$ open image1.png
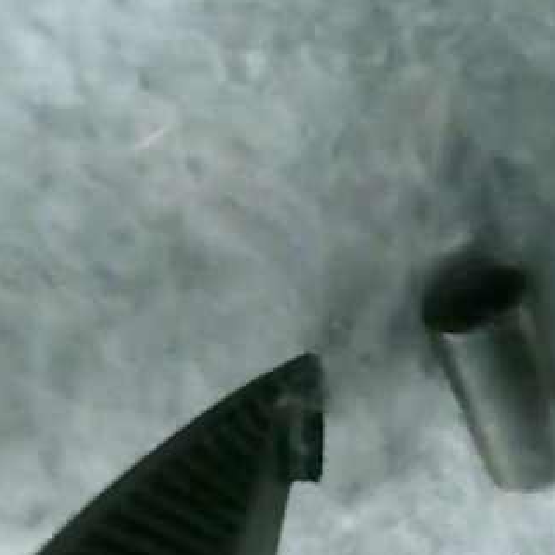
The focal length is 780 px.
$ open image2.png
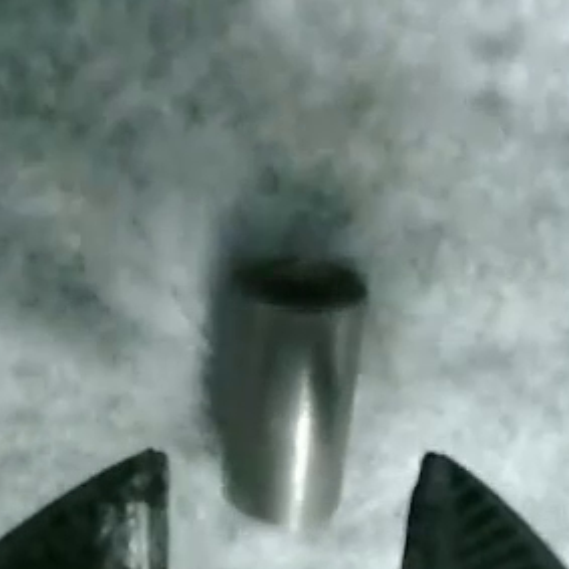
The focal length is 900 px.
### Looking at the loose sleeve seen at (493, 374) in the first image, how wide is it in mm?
20 millimetres.

